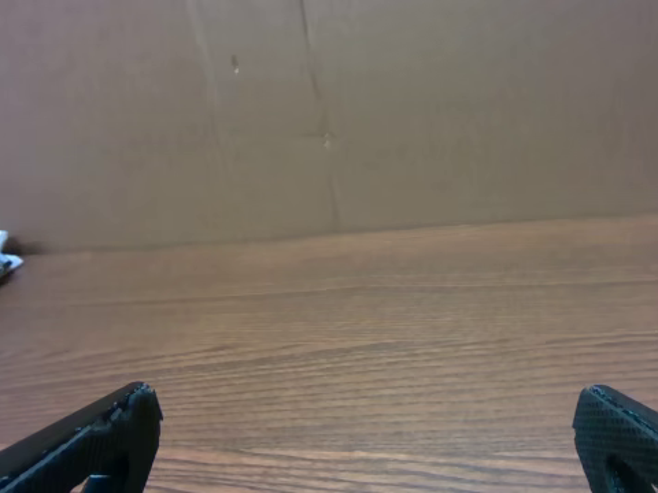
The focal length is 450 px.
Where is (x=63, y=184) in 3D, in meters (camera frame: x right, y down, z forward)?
(-0.410, -0.097, 0.724)

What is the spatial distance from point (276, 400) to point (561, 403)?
220mm

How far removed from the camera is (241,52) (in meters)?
0.58

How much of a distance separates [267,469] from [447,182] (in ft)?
1.39

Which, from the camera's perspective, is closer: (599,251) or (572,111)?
(599,251)

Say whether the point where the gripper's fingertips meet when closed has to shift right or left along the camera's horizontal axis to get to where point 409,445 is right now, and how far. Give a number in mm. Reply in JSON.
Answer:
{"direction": "right", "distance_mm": 48}

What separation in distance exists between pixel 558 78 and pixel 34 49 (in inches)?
27.13

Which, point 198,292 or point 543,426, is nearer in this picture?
point 543,426

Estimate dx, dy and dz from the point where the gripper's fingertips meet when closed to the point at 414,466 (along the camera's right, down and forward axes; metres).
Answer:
(0.049, 0.110, 0.194)

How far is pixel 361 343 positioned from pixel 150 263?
1.310 ft

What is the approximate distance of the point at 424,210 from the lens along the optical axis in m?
0.62

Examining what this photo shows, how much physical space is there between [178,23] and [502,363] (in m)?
0.55

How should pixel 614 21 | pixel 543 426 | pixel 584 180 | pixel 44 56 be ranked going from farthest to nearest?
1. pixel 44 56
2. pixel 584 180
3. pixel 614 21
4. pixel 543 426

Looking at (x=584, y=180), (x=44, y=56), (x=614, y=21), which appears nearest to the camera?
(x=614, y=21)

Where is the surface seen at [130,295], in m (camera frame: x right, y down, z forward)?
(-0.254, 0.063, 0.595)

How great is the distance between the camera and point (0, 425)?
406mm

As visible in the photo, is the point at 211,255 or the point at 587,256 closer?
the point at 587,256

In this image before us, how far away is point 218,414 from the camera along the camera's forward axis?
1.207 feet

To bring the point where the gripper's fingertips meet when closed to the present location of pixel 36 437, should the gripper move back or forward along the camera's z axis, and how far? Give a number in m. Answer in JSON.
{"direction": "back", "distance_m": 0.023}

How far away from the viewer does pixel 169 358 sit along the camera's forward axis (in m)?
0.45

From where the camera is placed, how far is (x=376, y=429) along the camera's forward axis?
0.32m

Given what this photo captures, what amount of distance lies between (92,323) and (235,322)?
0.18 meters

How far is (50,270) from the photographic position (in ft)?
2.36

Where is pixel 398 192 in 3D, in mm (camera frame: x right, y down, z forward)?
(98, -76, 616)

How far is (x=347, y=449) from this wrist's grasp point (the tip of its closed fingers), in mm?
243

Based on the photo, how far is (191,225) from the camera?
706 millimetres

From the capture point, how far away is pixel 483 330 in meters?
0.40
